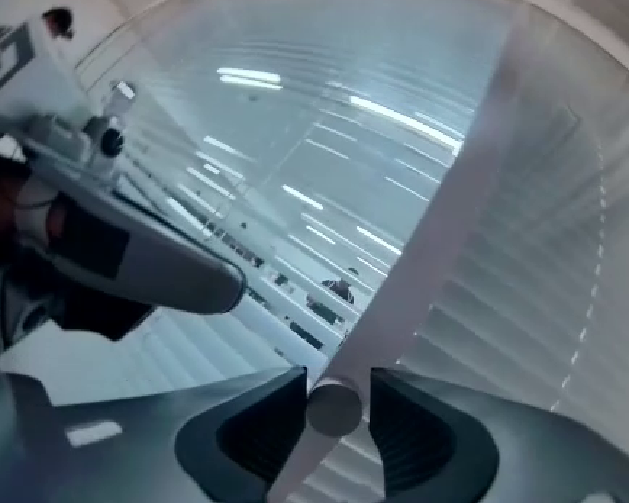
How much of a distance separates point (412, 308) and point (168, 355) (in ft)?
0.683

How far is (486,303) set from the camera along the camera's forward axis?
0.439 feet

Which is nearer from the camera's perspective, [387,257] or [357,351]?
[357,351]

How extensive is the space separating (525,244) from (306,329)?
0.196 m

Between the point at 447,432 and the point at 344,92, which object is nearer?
the point at 447,432

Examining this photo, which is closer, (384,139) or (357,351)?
(357,351)

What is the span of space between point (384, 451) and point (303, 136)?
255mm

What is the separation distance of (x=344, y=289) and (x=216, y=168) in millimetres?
187

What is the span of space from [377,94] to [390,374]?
271 millimetres

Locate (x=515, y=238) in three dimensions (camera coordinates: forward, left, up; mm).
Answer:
(140, -166, 13)

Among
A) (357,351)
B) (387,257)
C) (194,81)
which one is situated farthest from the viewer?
(194,81)

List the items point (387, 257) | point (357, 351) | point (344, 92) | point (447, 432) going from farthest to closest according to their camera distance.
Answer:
point (344, 92) > point (387, 257) > point (357, 351) > point (447, 432)

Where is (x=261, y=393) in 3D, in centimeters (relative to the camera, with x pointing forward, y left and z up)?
(7.2, 2.0, -5.2)

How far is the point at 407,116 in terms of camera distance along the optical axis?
19.9 centimetres

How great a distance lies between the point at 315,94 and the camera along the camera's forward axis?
231 millimetres

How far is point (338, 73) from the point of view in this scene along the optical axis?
0.238 metres

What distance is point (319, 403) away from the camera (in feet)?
0.321

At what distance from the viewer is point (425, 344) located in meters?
0.134

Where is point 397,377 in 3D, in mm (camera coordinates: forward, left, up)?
(80, -34, -53)

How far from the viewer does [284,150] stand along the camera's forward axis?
0.700 ft

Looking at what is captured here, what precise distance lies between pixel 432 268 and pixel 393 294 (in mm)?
32

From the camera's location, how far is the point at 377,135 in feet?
0.648

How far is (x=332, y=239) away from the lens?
17.7 cm
